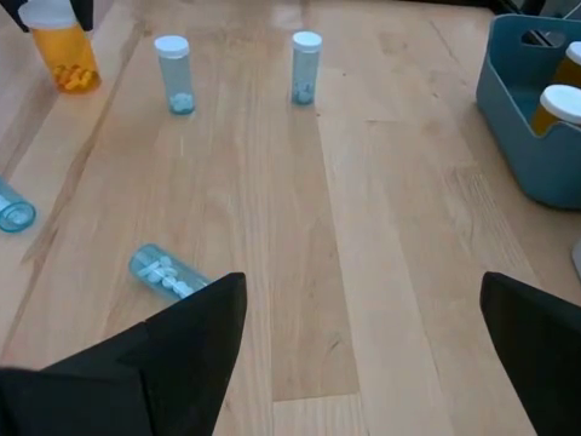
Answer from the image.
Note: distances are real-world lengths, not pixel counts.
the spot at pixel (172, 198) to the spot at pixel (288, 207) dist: 3.4 in
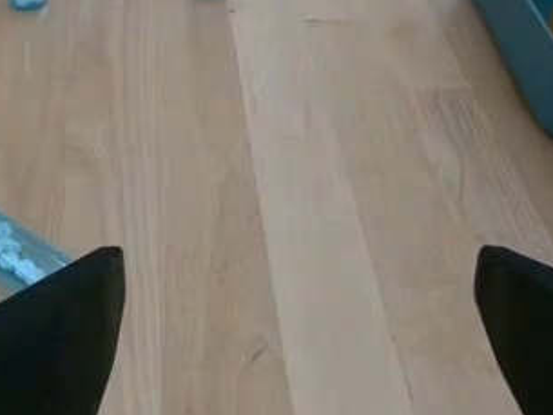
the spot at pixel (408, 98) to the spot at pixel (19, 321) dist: 11.8 in
